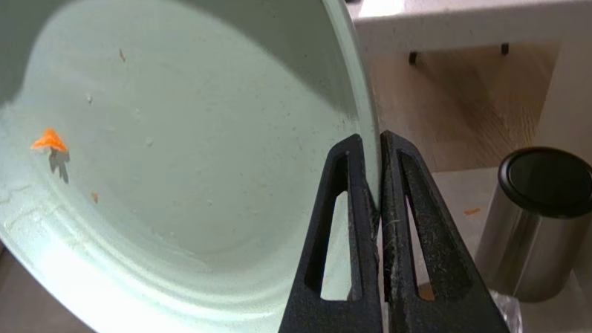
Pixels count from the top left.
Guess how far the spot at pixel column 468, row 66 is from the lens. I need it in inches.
71 in
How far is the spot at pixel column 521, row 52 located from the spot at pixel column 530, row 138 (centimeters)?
51 cm
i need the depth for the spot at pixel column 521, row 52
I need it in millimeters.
1821 mm
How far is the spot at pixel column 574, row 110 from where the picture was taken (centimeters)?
105 cm
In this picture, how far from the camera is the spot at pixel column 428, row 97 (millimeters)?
1686 mm
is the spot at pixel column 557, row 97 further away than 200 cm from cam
no
